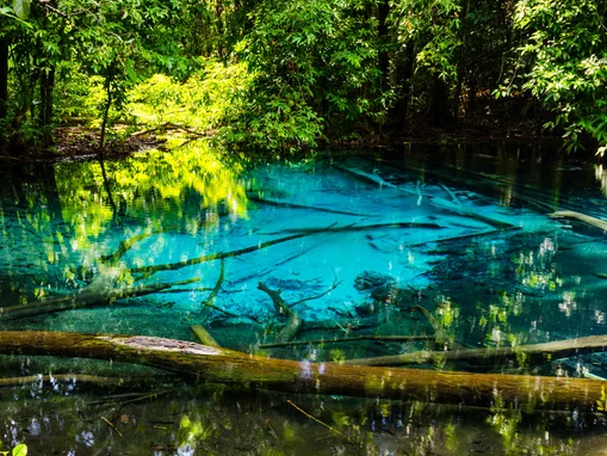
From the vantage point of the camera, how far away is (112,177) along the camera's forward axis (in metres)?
8.53

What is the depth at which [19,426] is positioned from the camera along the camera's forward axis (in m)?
2.25

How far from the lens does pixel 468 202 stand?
6.85 meters

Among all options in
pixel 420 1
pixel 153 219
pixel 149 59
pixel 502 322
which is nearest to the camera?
pixel 502 322

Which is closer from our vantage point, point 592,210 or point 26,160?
point 592,210

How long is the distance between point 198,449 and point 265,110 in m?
9.33

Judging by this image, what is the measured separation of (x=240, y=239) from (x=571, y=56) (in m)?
5.27

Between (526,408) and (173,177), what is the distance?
23.5 feet

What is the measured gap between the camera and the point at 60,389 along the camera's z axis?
256 centimetres

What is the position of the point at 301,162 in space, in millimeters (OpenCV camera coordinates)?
(-48, -1233, 10183)

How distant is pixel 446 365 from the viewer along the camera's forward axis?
112 inches

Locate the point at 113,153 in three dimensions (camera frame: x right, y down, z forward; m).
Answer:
(-3.80, -1.50, 10.68)

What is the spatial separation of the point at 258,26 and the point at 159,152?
3362 millimetres

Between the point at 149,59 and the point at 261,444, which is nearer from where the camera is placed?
the point at 261,444

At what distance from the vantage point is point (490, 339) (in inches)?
127

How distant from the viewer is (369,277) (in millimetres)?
4275

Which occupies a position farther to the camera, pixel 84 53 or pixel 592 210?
pixel 84 53

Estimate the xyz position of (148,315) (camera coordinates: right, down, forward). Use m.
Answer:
(-1.02, 0.58, 3.50)

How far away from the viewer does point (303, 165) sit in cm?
991

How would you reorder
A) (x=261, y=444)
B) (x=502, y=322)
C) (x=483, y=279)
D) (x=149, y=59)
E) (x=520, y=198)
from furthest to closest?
(x=149, y=59) > (x=520, y=198) > (x=483, y=279) > (x=502, y=322) > (x=261, y=444)

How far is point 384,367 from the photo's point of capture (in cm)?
269

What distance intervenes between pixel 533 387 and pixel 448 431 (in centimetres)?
46

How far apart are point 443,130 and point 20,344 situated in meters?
12.3
